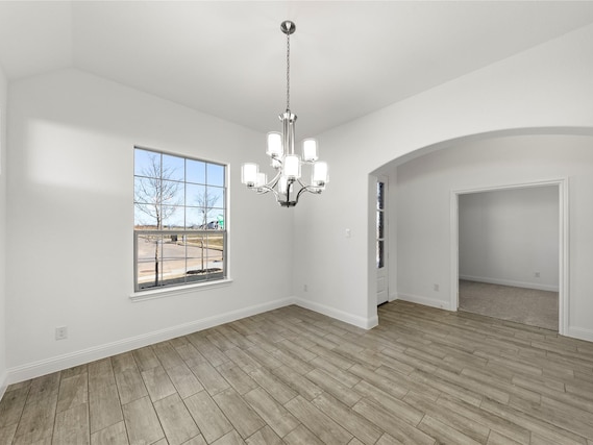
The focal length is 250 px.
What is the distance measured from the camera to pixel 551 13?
178 cm

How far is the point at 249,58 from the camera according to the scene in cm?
241

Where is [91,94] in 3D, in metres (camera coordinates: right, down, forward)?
(-2.18, -1.37, 2.73)

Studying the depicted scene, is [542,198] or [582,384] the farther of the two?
[542,198]

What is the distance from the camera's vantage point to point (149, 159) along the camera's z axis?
3.19 m

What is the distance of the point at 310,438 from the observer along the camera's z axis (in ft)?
5.45

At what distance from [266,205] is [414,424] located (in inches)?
130

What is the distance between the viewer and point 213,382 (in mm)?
2302

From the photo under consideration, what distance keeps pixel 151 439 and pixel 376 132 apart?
3.80 metres

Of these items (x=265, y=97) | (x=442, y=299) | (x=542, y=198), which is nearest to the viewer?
(x=265, y=97)

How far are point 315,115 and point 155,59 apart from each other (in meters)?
1.97

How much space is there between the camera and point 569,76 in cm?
197

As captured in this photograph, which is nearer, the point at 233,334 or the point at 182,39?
the point at 182,39

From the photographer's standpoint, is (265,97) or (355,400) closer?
(355,400)

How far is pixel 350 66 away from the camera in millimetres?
2461

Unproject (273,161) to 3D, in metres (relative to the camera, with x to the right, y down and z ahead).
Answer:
(-0.18, -0.51, 2.05)

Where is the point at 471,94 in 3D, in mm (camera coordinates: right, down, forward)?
(1837, -1342, 2492)

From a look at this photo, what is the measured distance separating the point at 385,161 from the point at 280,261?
241 centimetres

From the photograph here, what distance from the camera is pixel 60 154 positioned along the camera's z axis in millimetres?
2553

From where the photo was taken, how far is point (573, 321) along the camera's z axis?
9.98 ft

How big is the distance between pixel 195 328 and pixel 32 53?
3.25 meters

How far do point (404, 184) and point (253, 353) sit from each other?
13.2ft

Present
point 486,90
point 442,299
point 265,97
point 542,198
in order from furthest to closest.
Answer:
point 542,198, point 442,299, point 265,97, point 486,90
